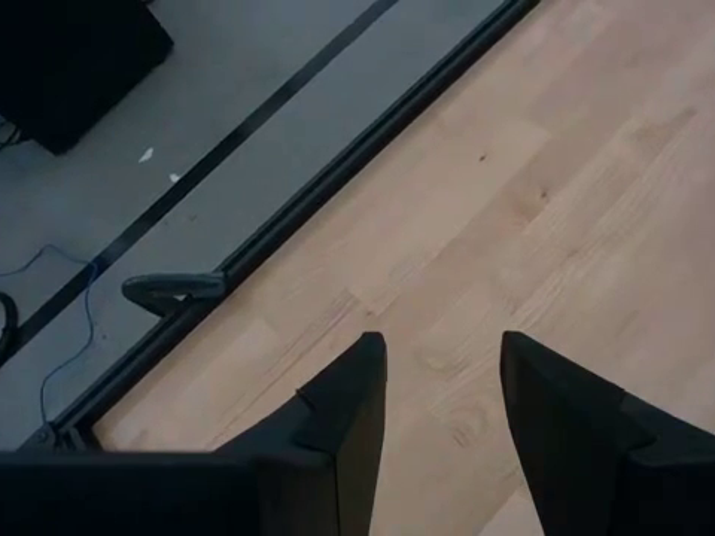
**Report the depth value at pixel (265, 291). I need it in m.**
~0.466 meters

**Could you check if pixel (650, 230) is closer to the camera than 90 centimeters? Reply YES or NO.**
YES

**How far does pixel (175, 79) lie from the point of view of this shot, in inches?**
~72.6 inches

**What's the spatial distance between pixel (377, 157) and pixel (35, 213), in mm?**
~1678 millimeters

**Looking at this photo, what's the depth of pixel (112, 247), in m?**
~1.578 meters

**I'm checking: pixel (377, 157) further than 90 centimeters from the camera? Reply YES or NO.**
NO

